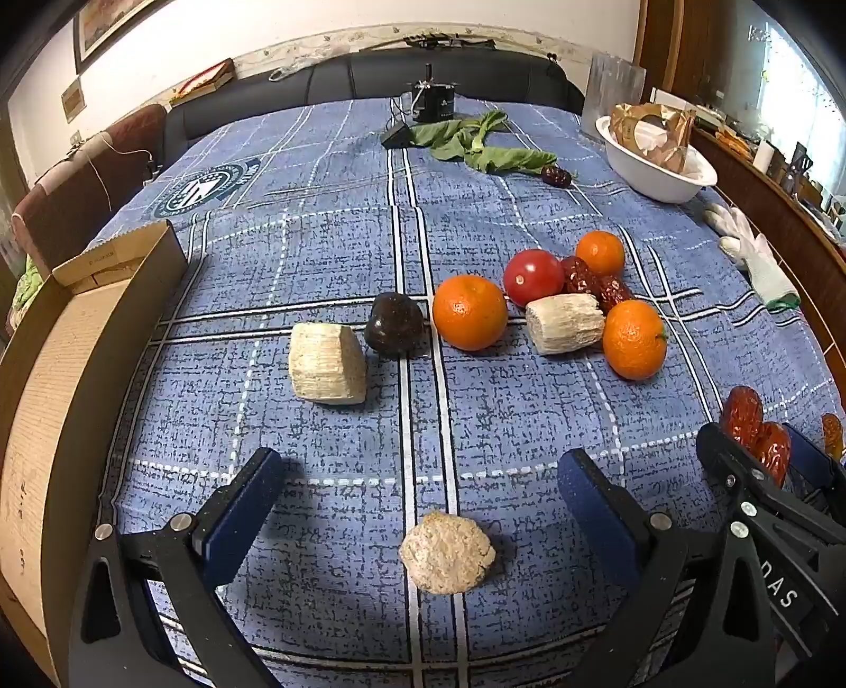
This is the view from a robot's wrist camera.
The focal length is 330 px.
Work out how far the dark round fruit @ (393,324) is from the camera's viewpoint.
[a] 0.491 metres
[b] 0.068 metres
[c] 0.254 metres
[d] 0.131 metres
d

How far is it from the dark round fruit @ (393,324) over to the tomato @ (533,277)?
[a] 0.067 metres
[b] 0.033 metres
a

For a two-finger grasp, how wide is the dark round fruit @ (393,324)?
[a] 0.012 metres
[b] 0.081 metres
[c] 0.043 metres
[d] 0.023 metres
d

